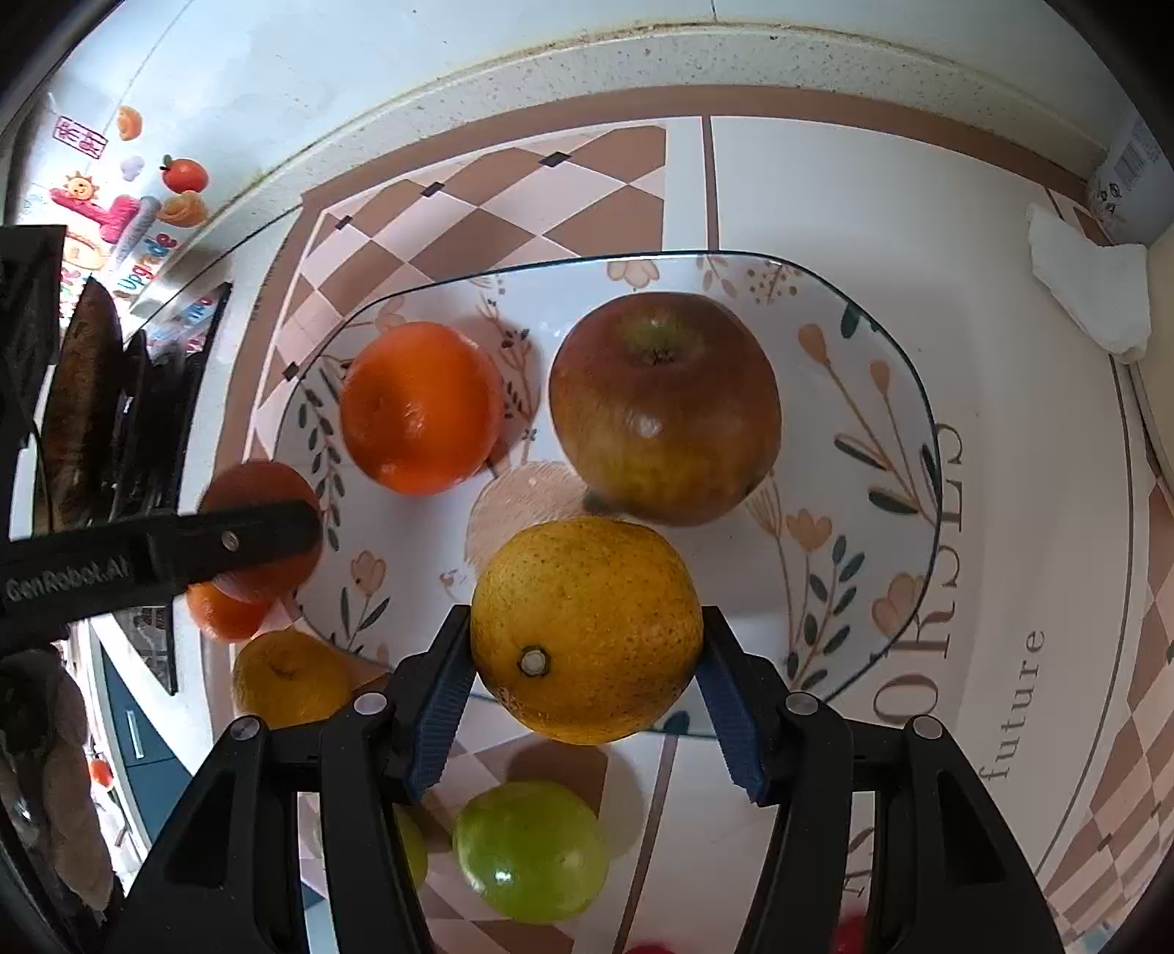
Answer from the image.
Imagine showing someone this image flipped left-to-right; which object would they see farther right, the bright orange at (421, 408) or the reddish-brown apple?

The bright orange

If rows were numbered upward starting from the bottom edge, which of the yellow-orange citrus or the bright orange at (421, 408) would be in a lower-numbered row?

The yellow-orange citrus

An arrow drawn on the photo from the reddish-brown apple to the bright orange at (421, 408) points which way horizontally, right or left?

Left

